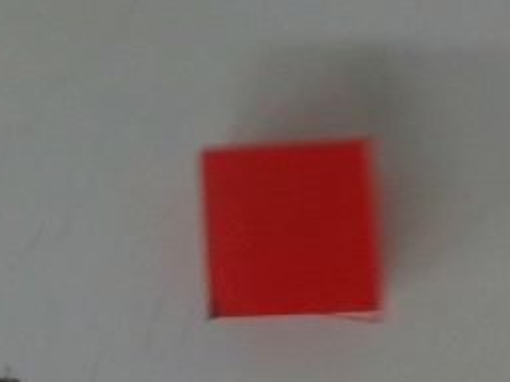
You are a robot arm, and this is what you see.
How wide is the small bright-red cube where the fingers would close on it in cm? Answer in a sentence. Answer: I'd say 5cm.
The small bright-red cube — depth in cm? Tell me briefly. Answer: Maybe 25cm.
